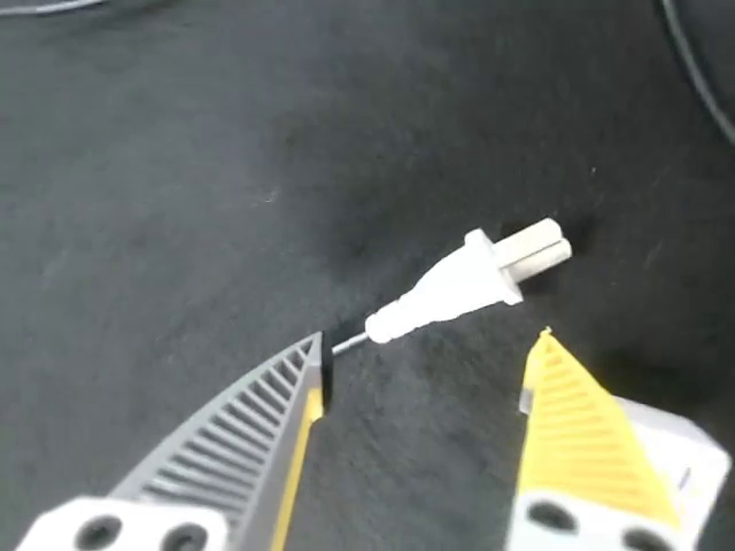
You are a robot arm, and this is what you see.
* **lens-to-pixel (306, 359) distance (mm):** 113
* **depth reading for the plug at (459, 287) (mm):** 130
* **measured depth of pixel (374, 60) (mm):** 134
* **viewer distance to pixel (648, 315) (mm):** 135
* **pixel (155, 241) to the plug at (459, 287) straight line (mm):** 88
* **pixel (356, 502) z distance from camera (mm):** 158
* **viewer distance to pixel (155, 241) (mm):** 153
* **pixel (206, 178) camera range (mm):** 147
